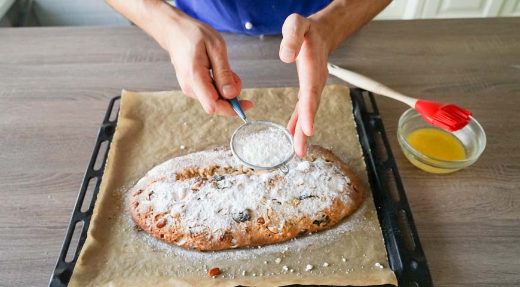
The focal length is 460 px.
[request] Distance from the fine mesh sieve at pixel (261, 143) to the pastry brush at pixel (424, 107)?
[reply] approximately 21.1 centimetres
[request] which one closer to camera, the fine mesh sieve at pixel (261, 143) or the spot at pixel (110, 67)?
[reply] the fine mesh sieve at pixel (261, 143)
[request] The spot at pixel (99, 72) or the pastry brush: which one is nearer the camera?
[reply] the pastry brush
